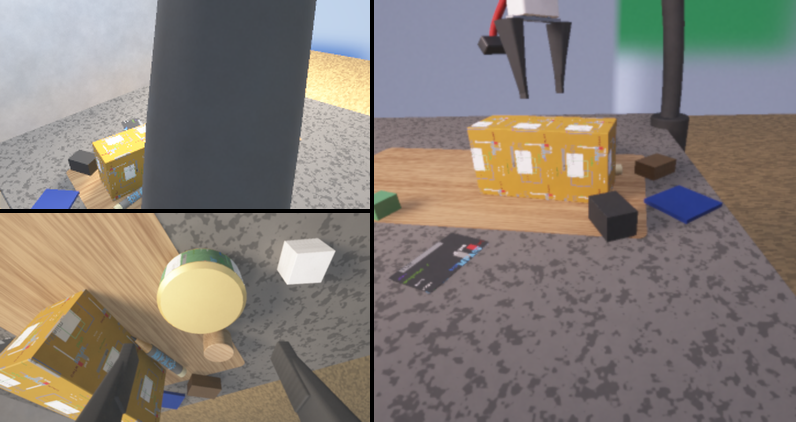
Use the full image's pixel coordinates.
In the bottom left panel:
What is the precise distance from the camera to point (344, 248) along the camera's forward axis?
0.546ft

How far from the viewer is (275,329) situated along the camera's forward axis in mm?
239

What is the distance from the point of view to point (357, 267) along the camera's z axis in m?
0.178

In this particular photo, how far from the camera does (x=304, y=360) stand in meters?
0.281

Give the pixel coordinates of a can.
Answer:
(201, 291)

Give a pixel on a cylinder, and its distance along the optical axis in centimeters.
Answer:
(218, 345), 22.1 centimeters

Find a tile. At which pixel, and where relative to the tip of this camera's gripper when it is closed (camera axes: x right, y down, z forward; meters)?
(172, 399), offset (-0.038, 0.150, 0.268)

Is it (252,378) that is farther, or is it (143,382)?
(252,378)

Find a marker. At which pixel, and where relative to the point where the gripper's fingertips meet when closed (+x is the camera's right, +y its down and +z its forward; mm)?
(161, 357), offset (-47, 38, 155)

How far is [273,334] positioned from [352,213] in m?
0.145

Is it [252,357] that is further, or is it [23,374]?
[252,357]

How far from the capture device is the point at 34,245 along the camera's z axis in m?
0.176

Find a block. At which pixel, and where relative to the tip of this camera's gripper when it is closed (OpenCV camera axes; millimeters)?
(304, 260), offset (84, -66, 34)

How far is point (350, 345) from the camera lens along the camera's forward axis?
0.254 metres

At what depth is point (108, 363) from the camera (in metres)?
0.204

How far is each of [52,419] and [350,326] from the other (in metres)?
0.791

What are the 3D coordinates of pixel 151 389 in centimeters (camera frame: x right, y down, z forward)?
(-4.8, 10.3, 26.2)

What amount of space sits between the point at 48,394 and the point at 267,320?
25.3 centimetres

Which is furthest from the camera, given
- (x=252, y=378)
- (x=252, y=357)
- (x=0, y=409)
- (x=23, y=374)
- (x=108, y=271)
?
(x=0, y=409)

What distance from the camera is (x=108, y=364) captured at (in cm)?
20.4

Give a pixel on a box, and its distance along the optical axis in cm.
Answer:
(77, 360), 17.1 cm

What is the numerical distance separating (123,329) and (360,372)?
260.5 cm

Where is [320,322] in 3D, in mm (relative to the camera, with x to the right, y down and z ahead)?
(170, 6, 228)
